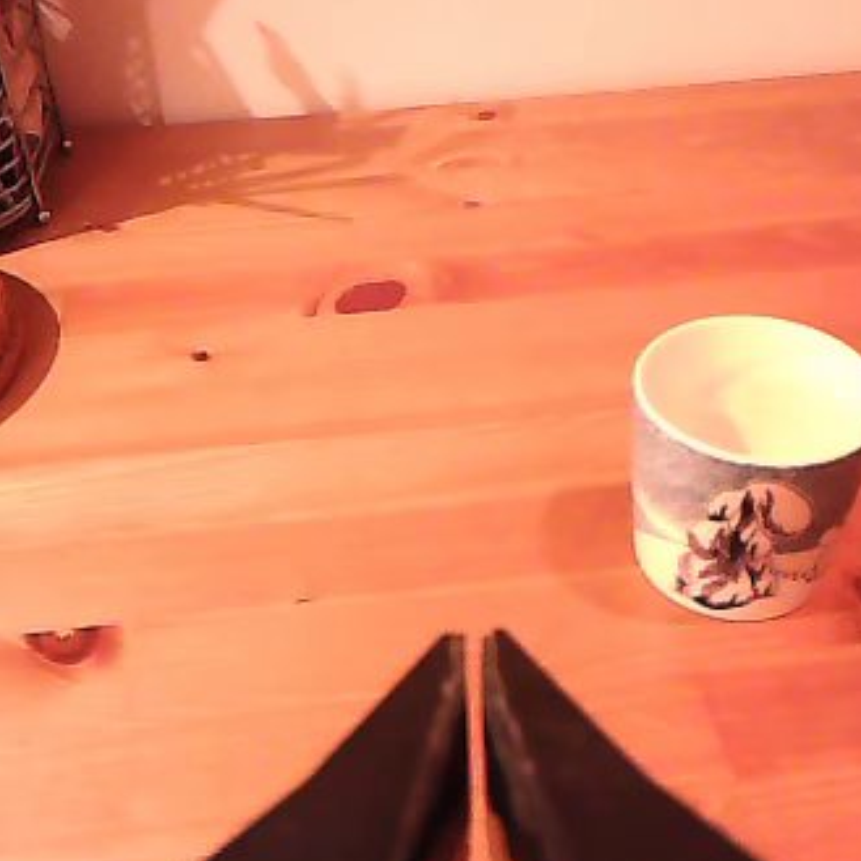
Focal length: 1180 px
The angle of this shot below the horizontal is 40 deg.
